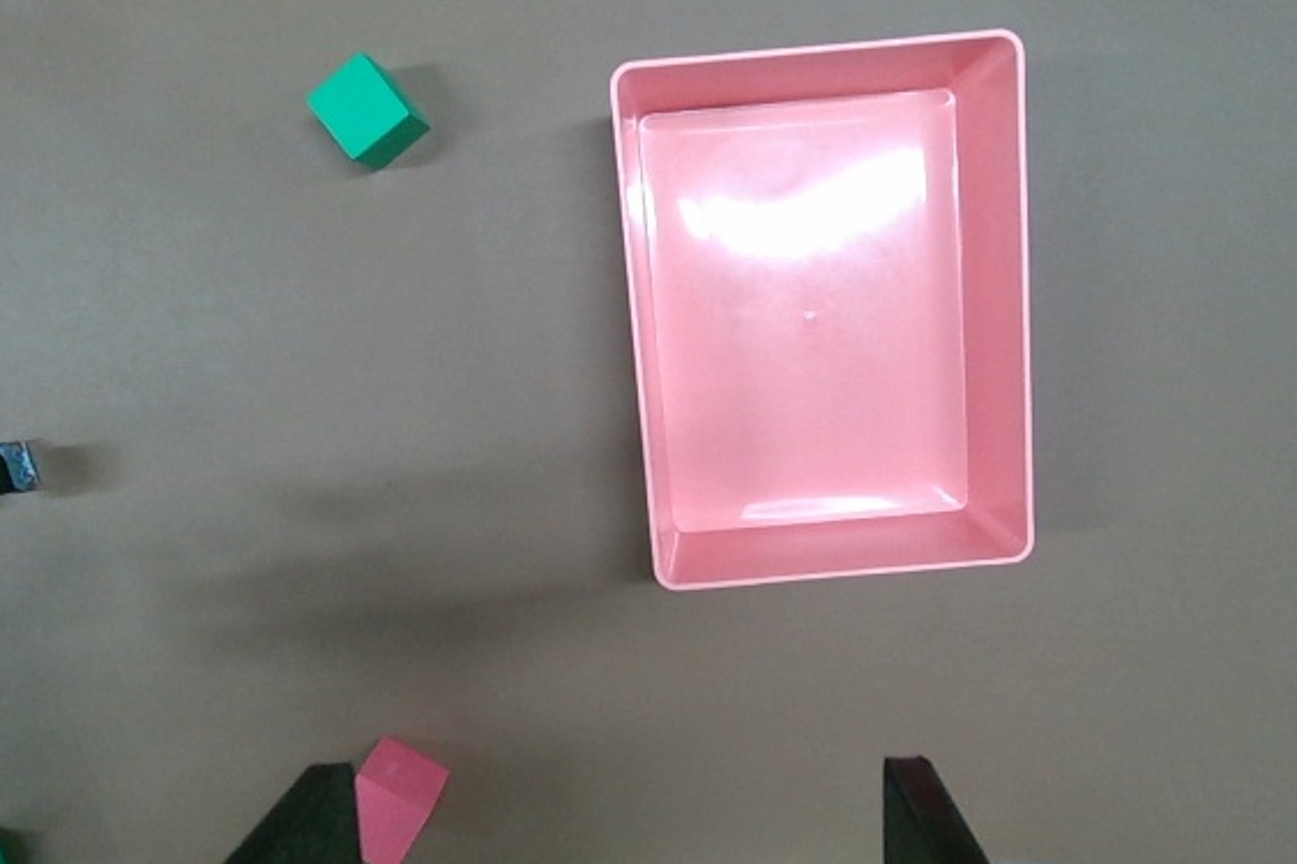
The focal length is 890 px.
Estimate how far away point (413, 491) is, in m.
0.66
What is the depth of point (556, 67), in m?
0.61
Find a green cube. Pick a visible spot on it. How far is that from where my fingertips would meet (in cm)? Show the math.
Where the fingertips would meet: at (621, 773), depth ≈ 16.4 cm
Green cube: at (360, 104), depth ≈ 56.8 cm
Ahead = object depth - fingertip depth = 56.8 - 16.4 = 40.4 cm
Right of the fingertips ≈ -19.4 cm
Down from the fingertips ≈ -28.0 cm
Distance = √(ahead² + right² + down²) = √(40.4² + (-19.4)² + (-28.0)²) = 52.8 cm
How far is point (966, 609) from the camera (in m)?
0.67
